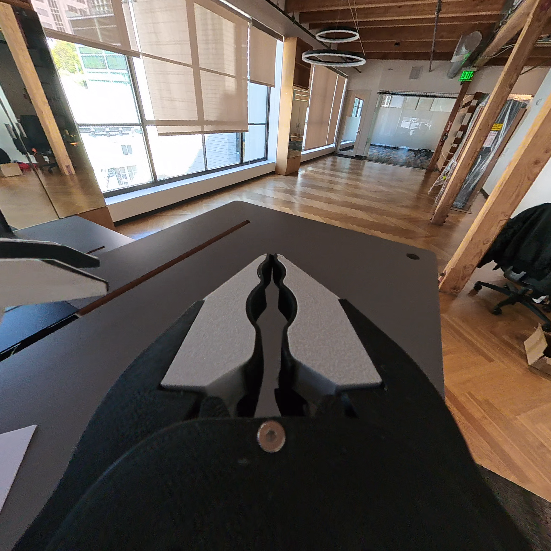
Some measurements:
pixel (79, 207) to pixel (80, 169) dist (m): 0.39
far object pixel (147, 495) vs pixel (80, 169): pixel (80, 169)
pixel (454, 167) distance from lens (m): 4.83
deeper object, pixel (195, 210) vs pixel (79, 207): pixel (195, 210)
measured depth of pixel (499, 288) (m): 2.45
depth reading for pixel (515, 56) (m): 2.90
